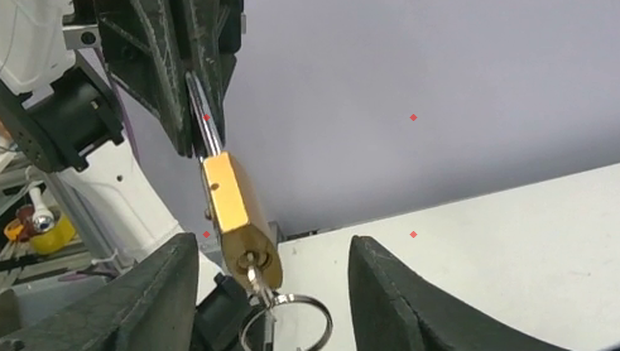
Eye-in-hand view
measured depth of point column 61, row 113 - 50.1 cm
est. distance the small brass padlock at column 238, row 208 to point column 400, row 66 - 68.2 cm
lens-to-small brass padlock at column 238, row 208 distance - 12.7 cm
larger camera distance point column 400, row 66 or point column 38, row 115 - point column 400, row 66
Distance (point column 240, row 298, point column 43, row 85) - 30.1 cm
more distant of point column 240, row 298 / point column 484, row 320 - point column 240, row 298
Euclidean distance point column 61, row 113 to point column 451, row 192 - 61.0 cm
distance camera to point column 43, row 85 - 48.0 cm
